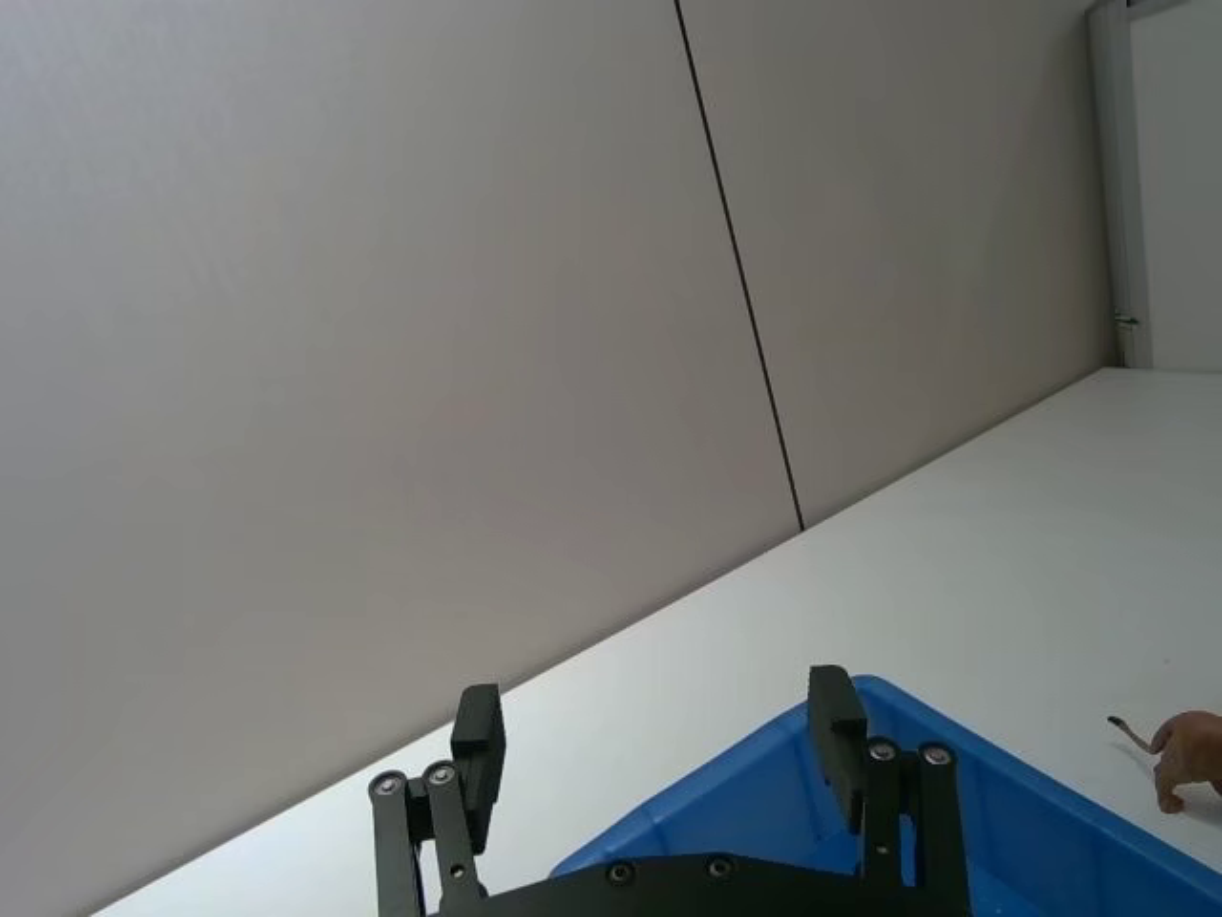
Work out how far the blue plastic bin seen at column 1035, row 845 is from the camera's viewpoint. about 27.9 cm
